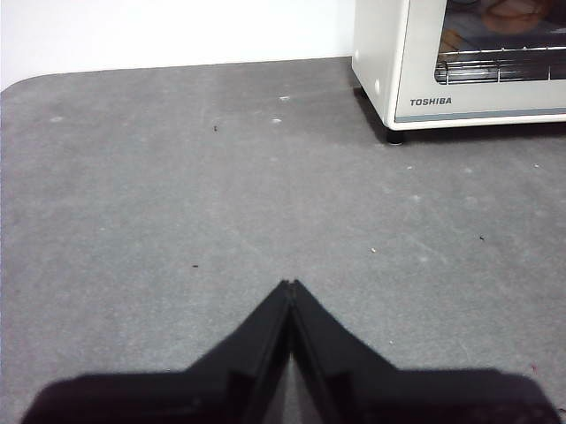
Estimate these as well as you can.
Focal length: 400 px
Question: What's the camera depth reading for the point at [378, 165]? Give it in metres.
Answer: 0.401 m

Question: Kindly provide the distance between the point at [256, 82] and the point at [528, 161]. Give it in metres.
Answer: 0.390 m

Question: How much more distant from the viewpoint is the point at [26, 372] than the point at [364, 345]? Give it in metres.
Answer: 0.143 m

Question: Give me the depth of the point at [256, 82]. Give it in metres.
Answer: 0.616 m

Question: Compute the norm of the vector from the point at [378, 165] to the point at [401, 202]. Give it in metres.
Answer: 0.065 m

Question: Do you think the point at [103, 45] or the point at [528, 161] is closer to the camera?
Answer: the point at [528, 161]

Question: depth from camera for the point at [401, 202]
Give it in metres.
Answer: 0.349 m

